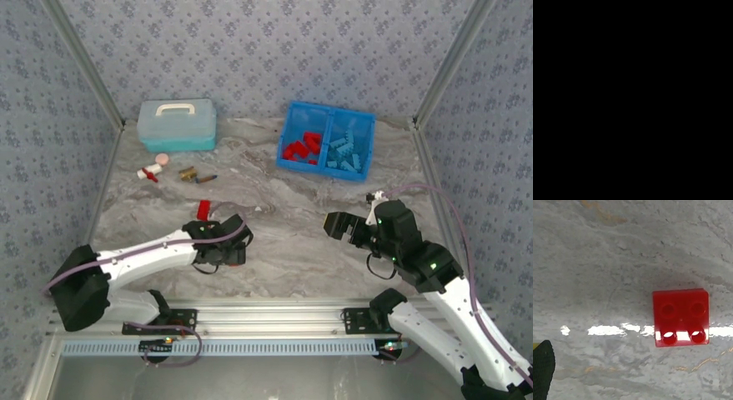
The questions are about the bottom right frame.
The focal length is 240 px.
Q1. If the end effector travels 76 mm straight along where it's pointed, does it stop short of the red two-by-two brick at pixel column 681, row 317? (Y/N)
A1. N

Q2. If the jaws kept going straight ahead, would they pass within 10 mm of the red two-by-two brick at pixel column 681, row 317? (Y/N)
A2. N

